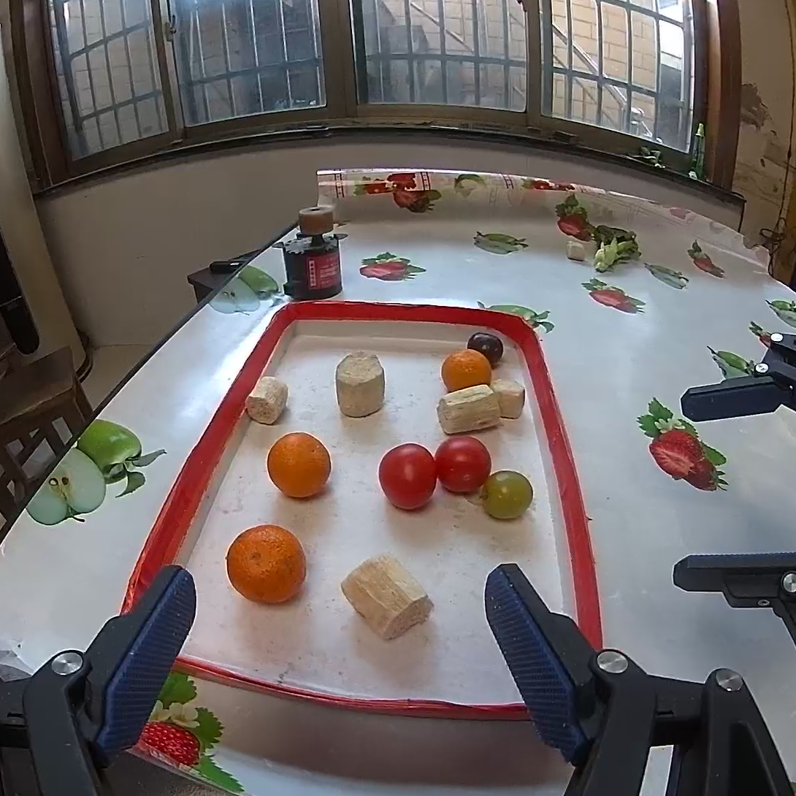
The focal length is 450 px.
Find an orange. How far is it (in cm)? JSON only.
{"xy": [266, 559], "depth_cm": 18.8}
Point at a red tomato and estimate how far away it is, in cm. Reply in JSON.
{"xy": [407, 467], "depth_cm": 23.0}
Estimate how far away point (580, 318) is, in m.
0.393
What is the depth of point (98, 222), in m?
1.523
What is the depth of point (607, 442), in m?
0.269
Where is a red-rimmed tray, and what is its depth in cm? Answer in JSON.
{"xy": [310, 648], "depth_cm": 18.8}
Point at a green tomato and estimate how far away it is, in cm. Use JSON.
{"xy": [505, 489], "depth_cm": 22.0}
